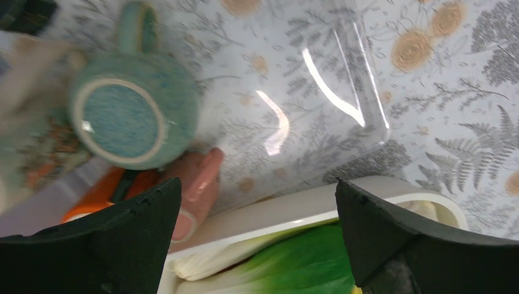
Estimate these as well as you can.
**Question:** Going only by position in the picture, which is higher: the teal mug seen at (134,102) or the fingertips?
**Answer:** the teal mug seen at (134,102)

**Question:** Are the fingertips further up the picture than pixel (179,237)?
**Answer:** yes

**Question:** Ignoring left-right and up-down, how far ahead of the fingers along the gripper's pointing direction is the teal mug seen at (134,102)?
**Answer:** 3.0 inches

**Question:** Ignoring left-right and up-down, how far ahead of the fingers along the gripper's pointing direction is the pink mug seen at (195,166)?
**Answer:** 3.3 inches

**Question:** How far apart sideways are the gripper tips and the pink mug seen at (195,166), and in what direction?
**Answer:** left: 2.7 inches

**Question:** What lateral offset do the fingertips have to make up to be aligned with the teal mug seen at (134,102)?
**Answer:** left: 3.8 inches

